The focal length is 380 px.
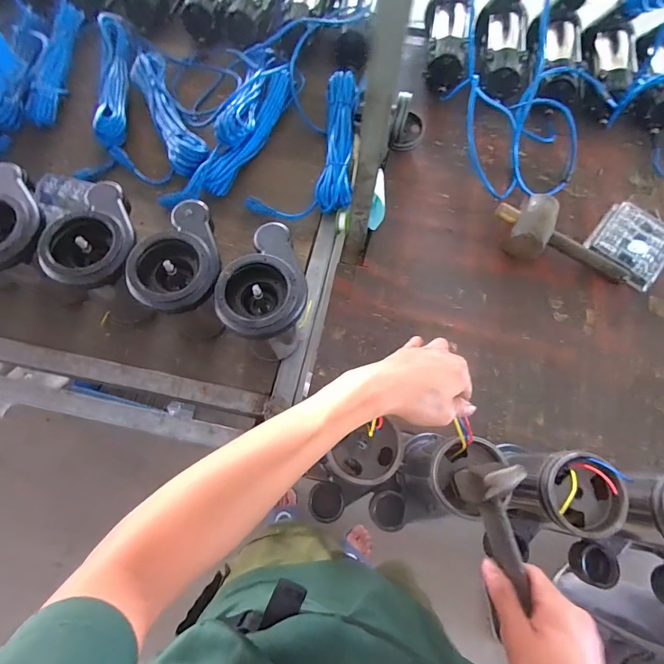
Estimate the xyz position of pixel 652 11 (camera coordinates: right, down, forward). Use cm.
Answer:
(75.0, -75.1, 90.7)

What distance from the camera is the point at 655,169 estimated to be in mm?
903

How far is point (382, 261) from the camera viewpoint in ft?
2.48

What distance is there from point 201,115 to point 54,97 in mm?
344

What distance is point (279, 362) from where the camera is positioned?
0.66 m

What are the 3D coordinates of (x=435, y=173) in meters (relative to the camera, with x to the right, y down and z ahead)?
(0.235, -0.359, 0.862)

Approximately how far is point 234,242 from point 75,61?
69.3 centimetres

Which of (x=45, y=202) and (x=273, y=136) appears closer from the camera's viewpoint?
(x=45, y=202)

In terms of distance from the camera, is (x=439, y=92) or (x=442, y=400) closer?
(x=442, y=400)

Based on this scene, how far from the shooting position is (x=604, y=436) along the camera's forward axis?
65.1 centimetres

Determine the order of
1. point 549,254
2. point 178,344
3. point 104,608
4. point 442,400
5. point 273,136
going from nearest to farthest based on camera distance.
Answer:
point 104,608 → point 442,400 → point 178,344 → point 549,254 → point 273,136

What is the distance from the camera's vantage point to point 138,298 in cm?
48.9

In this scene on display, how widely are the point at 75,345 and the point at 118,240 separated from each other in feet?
0.79

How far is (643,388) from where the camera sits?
69.5cm

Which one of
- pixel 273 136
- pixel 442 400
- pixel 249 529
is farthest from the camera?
pixel 273 136

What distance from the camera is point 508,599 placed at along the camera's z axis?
34.1 centimetres

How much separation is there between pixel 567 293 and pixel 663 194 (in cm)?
39.4

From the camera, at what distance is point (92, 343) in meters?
0.66

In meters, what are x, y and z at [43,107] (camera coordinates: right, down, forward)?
(-0.644, -0.500, 0.827)

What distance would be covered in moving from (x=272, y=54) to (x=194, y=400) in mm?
867

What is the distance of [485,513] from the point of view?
1.253 feet

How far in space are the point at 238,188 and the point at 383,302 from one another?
402 mm

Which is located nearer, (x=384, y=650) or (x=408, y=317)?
(x=384, y=650)
